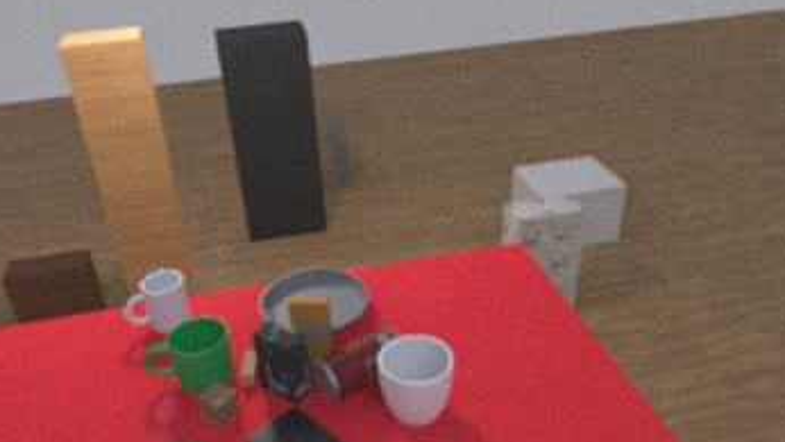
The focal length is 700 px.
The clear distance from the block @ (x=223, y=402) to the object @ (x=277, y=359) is 2 in.
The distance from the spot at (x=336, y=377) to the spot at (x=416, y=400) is 5 in.
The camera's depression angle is 29 degrees.
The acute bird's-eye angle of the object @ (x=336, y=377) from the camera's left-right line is 37 degrees.
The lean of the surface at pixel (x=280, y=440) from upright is 88 degrees.
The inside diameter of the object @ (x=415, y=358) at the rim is 4 in.
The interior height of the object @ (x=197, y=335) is 3 in.
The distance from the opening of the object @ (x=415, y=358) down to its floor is 3 in.
